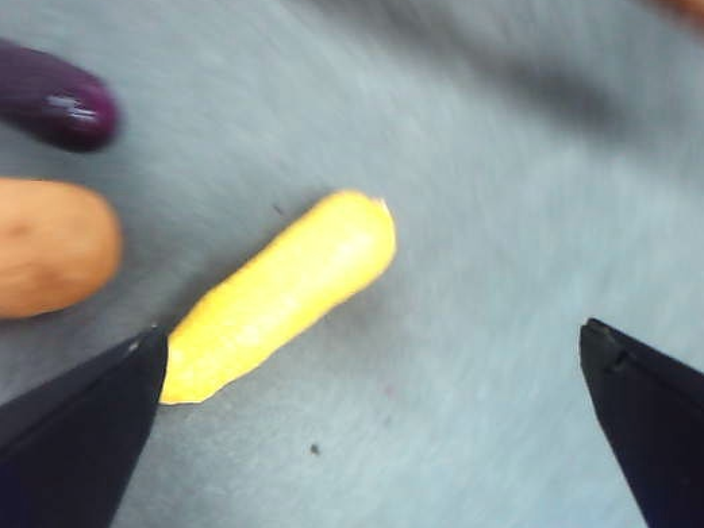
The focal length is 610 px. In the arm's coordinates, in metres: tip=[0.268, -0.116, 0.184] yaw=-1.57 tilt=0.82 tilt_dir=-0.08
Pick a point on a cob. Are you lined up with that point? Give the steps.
Cob: pixel (279, 293)
Spot straight below the gripper: (348, 439)
Error right in the picture ~ -0.033 m
Error up in the picture ~ 0.056 m
Picture right, in the arm's axes = (cos(yaw), sin(yaw)) = (cos(-1.57), sin(-1.57)) = (0.001, -1.000)
Picture up, in the arm's axes = (-sin(yaw), cos(yaw)) = (1.000, 0.001)
Move = error right * picture right + error up * picture up = -0.033 * (0.001, -1.000) + 0.056 * (1.000, 0.001) = (0.056, 0.033) m
New position = tip + move = (0.268, -0.116) + (0.056, 0.033) = (0.324, -0.083) m
Distance to move = sqrt(0.056**2 + 0.033**2) = 0.065 m
Lined up (within 0.02 m)? 0.065 >= 0.02, so no
